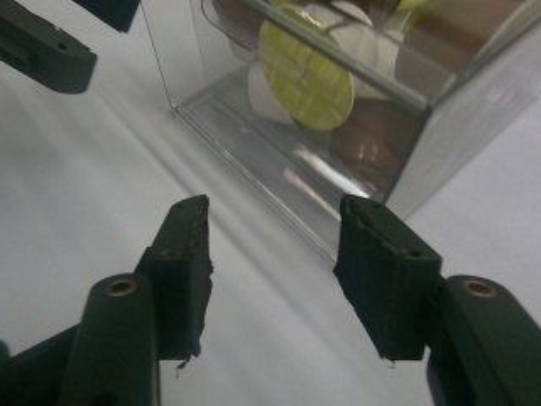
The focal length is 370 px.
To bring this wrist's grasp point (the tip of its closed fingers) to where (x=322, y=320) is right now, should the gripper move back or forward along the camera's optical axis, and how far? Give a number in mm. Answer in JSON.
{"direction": "forward", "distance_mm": 61}

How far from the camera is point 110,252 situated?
0.621 feet

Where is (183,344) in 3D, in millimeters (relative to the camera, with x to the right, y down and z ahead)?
(-19, 30, 77)

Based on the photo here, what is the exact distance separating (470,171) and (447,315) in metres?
0.176

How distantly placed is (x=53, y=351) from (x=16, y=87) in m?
0.273

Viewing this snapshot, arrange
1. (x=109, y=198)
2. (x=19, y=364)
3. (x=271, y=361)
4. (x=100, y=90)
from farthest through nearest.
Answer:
(x=100, y=90), (x=109, y=198), (x=271, y=361), (x=19, y=364)

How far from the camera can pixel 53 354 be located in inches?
2.42

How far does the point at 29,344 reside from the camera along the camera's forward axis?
164 mm

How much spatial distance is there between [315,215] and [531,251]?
0.109 metres

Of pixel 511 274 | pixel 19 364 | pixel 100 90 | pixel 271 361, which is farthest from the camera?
pixel 100 90

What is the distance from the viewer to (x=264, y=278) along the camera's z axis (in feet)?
0.603

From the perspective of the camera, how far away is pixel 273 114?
0.200m

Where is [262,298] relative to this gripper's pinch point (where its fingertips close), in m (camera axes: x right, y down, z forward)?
(-0.004, 0.038, 0.066)

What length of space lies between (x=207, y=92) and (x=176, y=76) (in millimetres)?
30

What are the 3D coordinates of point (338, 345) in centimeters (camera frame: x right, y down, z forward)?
(3.1, 6.4, 16.8)

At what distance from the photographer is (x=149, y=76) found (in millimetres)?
264

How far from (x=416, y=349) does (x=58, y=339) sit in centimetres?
7.3

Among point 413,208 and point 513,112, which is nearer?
point 413,208

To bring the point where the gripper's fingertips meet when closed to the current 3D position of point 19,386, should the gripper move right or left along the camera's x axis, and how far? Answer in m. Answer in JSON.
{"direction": "left", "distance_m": 0.041}

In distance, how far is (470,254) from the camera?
193mm

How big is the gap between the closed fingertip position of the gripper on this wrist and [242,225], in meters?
0.088

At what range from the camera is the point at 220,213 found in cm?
20.3

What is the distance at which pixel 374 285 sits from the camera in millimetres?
85

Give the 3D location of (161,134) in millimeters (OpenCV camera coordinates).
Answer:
(-71, -45, 234)

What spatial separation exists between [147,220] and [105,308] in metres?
0.142

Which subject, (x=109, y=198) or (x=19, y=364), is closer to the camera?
(x=19, y=364)
